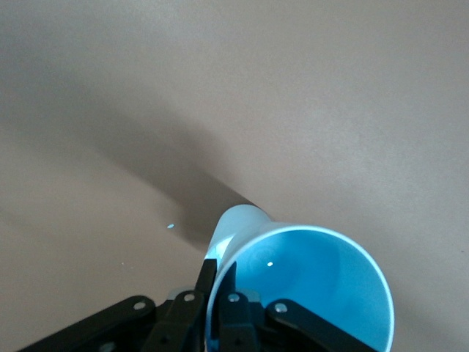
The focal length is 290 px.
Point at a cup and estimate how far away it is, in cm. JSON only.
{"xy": [310, 265], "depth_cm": 18.9}
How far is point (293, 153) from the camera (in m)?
0.280
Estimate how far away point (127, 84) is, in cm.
25.9
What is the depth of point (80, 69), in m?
0.255
